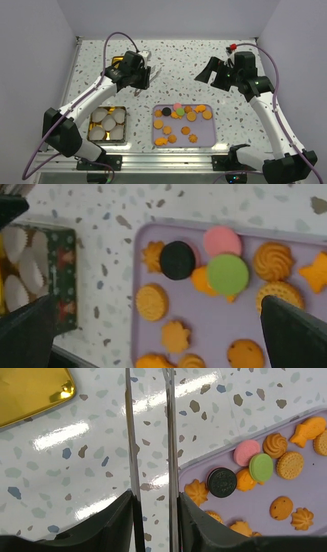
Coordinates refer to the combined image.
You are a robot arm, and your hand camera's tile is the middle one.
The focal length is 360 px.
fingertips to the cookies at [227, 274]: 23.3 cm
